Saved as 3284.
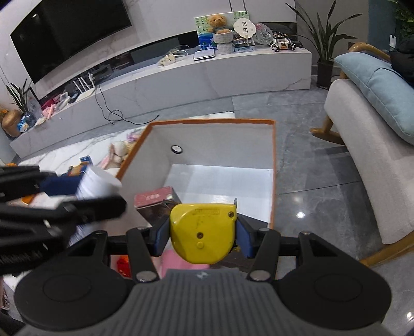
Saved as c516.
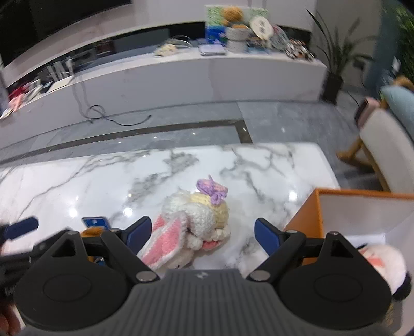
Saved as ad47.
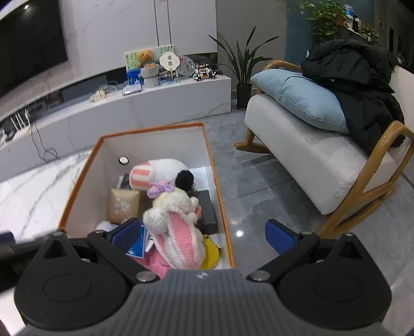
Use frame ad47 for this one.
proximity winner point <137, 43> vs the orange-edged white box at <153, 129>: the orange-edged white box at <153, 129>
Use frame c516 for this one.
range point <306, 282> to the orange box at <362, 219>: 199 mm
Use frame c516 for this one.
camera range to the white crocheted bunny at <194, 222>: 171 mm
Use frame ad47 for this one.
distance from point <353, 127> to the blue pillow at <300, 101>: 187 mm
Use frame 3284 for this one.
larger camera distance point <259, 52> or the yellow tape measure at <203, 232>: point <259, 52>
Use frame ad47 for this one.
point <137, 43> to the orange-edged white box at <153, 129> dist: 1286 mm
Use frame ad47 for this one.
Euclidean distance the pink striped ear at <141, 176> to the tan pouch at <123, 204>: 57 mm
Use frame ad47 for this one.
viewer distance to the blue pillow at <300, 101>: 480 mm
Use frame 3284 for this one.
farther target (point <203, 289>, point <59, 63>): point <59, 63>
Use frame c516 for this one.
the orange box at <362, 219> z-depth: 171 mm
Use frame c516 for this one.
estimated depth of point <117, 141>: 979 mm
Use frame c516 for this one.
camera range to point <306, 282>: 50 mm
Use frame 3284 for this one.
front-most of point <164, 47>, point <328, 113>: point <328, 113>
